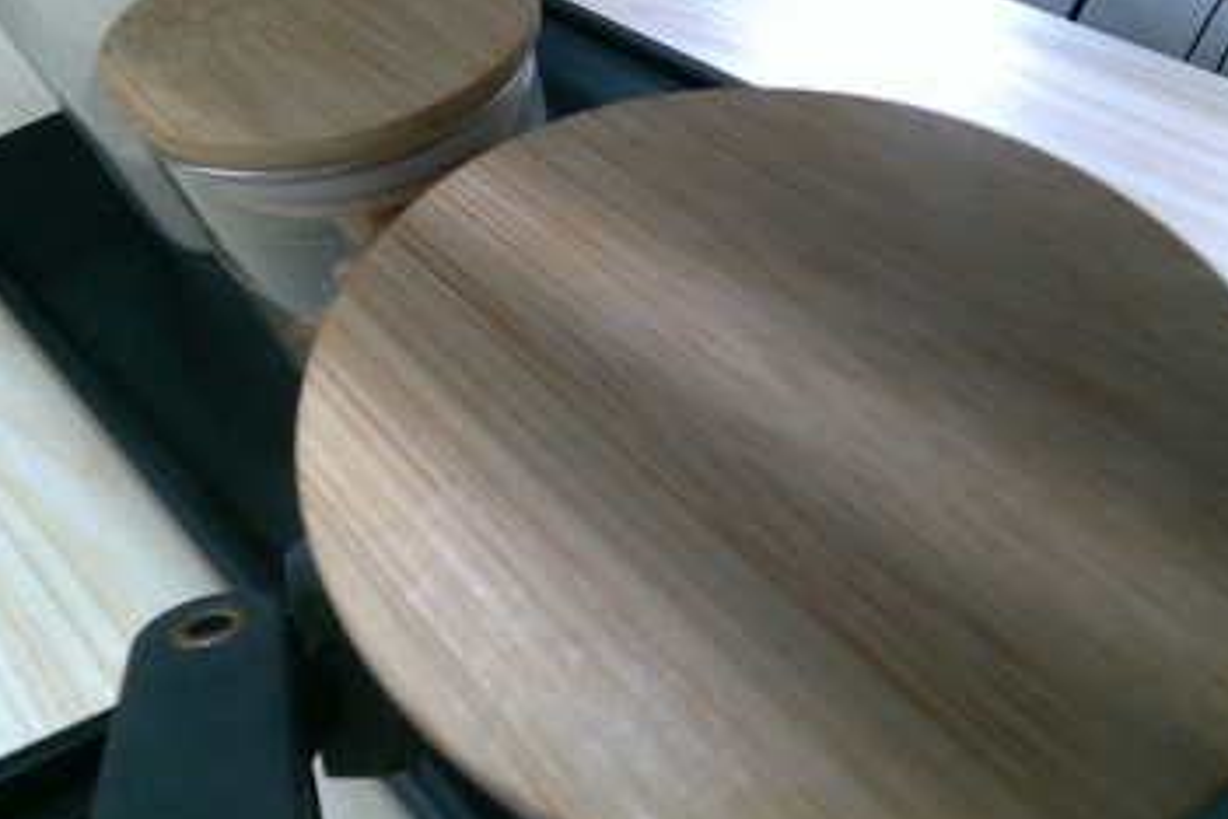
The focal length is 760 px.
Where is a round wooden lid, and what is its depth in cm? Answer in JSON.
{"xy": [260, 82], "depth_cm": 11.0}
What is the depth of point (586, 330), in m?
0.074
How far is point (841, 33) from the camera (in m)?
0.303
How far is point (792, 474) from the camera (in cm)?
6.5
